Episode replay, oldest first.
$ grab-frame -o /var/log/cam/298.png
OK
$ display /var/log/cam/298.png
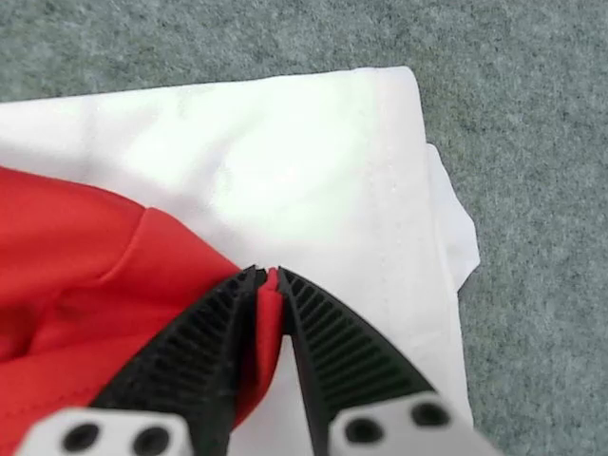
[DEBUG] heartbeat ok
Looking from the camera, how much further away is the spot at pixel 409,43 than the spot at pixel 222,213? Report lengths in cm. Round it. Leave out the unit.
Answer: 4
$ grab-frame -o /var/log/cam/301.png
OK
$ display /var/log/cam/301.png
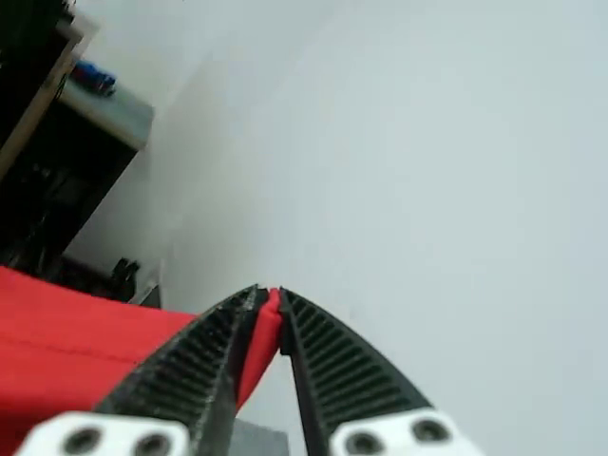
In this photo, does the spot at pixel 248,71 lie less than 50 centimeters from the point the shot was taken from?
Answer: No.
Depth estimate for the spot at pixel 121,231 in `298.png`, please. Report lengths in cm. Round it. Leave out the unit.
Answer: 12
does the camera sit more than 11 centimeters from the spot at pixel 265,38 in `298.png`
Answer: Yes.
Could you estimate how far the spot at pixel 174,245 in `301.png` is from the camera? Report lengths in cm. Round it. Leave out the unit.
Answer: 119
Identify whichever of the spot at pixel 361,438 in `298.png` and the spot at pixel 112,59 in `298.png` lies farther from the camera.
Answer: spot at pixel 112,59 in `298.png`
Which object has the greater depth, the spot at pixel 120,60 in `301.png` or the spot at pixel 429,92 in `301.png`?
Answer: spot at pixel 120,60 in `301.png`
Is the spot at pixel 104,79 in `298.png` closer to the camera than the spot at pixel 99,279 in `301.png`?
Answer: Yes.
